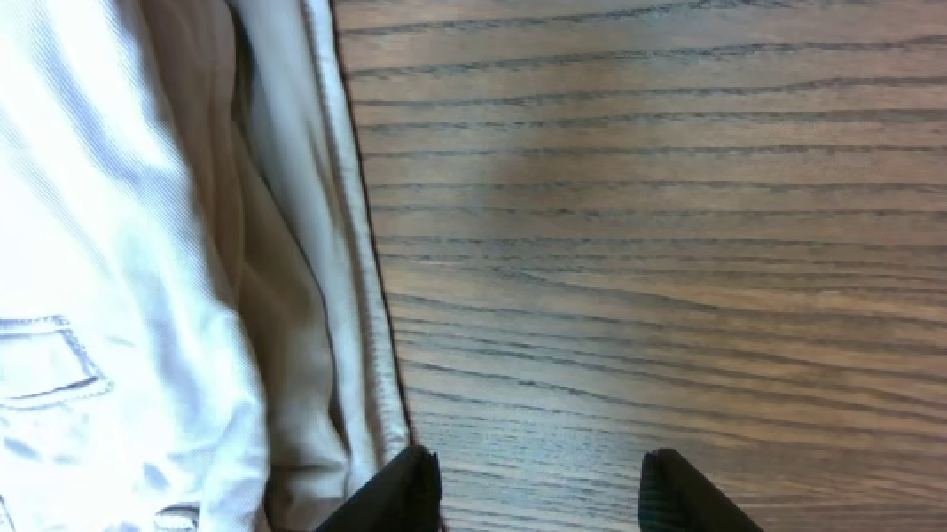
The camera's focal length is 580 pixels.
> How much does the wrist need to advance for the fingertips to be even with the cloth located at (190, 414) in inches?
2.4
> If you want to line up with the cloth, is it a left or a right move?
left
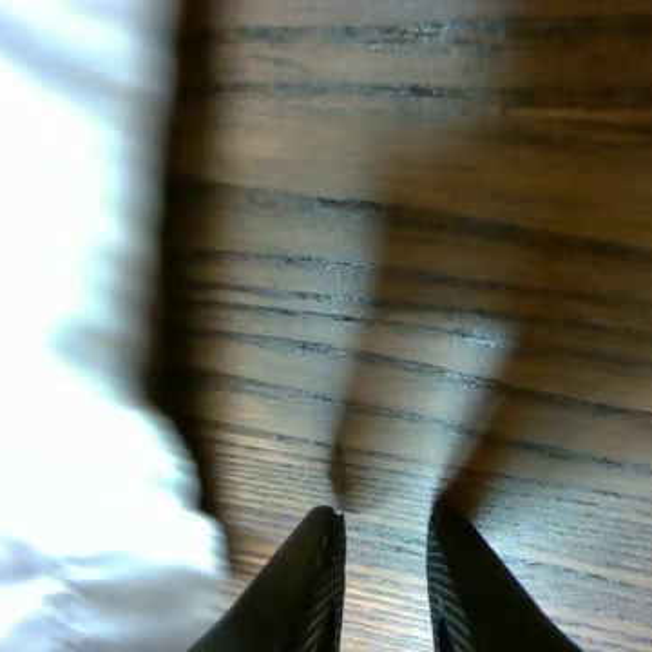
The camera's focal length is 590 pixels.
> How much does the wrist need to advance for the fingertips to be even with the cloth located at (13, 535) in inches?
1.0
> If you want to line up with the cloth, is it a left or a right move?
left
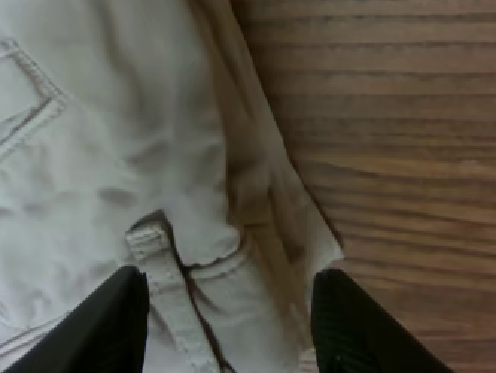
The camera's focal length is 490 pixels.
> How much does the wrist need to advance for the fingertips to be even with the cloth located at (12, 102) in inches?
3.3
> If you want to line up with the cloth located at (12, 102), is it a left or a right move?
left
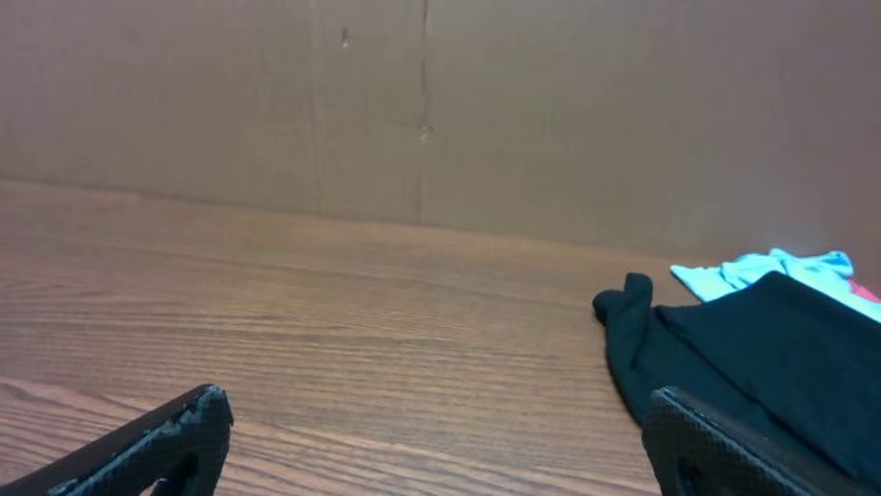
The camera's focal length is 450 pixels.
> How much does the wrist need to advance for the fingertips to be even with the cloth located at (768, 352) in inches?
10.0
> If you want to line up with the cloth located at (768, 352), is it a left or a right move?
right
